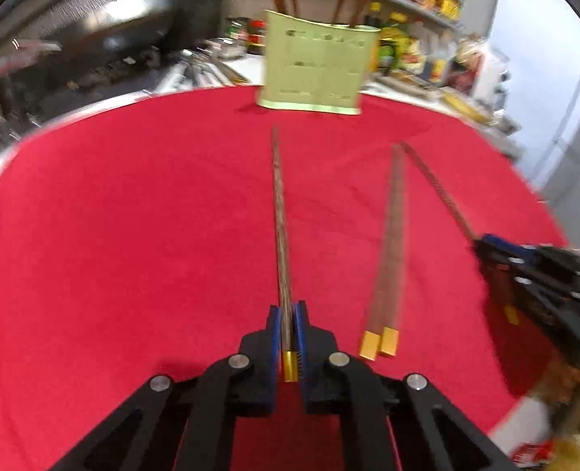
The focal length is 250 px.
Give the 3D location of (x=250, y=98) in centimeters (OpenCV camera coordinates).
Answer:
(-5.5, -19.5, 31.5)

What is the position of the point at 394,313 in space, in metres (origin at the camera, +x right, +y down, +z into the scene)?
(0.063, 0.046, 0.137)

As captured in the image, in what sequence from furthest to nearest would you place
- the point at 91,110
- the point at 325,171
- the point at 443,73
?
the point at 443,73, the point at 91,110, the point at 325,171

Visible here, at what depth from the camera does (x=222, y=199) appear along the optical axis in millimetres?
180

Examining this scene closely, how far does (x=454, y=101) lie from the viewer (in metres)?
0.51

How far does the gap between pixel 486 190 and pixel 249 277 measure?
32.5 cm

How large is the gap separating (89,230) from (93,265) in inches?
1.44

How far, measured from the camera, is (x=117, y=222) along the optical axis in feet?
0.51

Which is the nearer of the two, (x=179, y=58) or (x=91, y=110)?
(x=91, y=110)

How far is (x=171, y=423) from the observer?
0.05 metres

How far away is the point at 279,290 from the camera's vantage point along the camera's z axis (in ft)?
0.46

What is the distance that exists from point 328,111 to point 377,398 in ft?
1.08

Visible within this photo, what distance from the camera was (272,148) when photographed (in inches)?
9.08

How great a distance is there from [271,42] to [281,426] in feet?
1.14

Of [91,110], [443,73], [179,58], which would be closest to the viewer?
[91,110]

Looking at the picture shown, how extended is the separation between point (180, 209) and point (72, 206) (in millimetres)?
114

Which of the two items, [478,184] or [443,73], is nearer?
[478,184]

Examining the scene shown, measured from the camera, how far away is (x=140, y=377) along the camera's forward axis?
9.6 cm

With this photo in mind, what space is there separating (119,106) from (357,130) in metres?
0.36

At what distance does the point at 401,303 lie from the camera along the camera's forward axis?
0.14 meters

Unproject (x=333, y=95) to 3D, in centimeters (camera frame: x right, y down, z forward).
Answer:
(5.7, -18.5, 29.0)

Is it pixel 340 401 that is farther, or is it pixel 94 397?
pixel 94 397

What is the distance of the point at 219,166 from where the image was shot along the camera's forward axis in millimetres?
205
